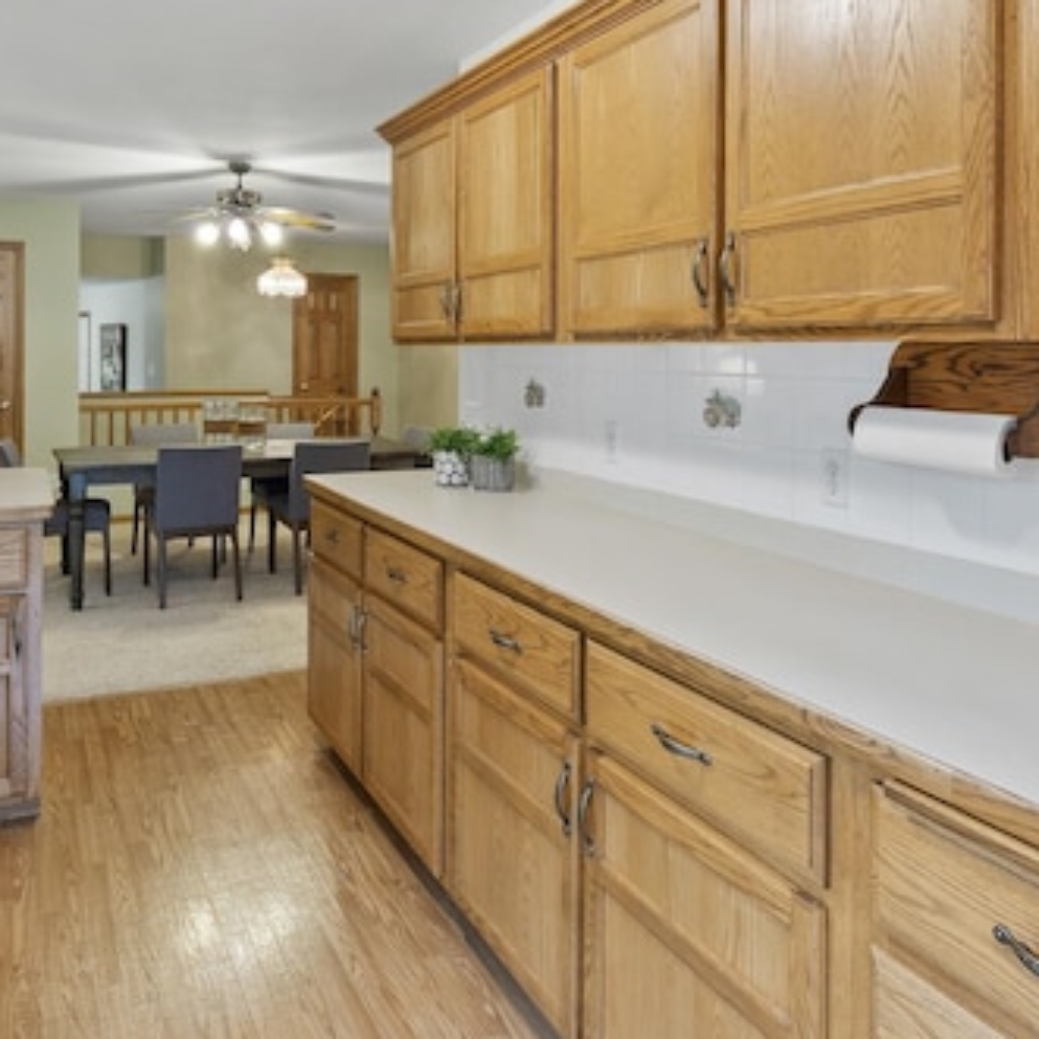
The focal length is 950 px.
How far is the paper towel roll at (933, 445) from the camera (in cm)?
157.7
